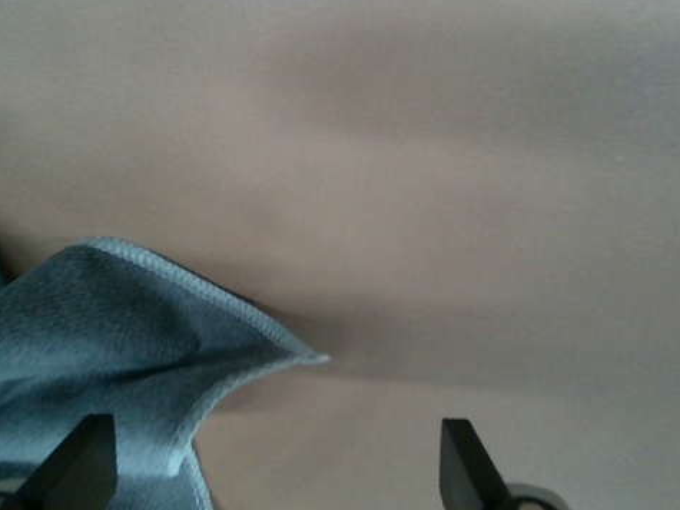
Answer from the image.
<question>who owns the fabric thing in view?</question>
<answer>i can't tell who owns it from a photo.</answer>
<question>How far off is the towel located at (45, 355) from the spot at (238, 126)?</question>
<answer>3.7 in</answer>
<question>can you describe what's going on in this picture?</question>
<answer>a blue-grey cloth with stitched edges lies on the left side of a plain beige surface, with one corner pointing toward the middle. two dark gripper fingers poke in from the bottom edge. soft shadows fall across the surface, and the rest of it looks empty.</answer>
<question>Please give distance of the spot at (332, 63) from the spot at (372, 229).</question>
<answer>2.2 in</answer>
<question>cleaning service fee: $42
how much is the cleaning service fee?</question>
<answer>the cleaning service fee is $42.</answer>
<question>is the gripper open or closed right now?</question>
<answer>it's open, with a wide gap between the two fingers.</answer>
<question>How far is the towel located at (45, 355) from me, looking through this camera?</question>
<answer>6.7 in</answer>
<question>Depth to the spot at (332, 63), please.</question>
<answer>6.5 in</answer>
